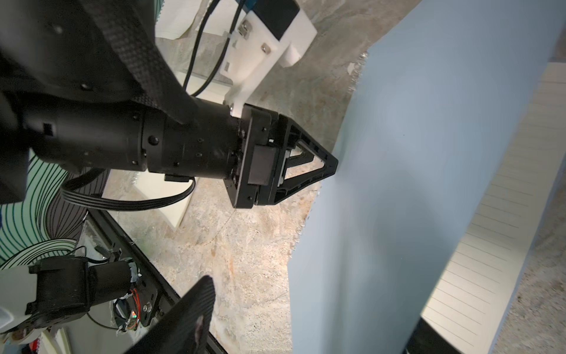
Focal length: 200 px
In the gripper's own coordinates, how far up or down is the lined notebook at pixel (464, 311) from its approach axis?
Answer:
Down by 87 millimetres
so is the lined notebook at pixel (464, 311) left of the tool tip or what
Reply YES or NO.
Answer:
NO
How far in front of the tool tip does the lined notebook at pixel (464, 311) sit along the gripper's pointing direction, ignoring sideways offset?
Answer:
About 43 millimetres
